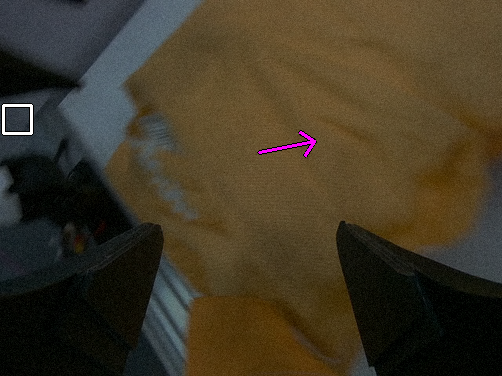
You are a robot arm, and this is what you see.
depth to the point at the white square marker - 24.3in.
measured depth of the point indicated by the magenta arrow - 8.2in.
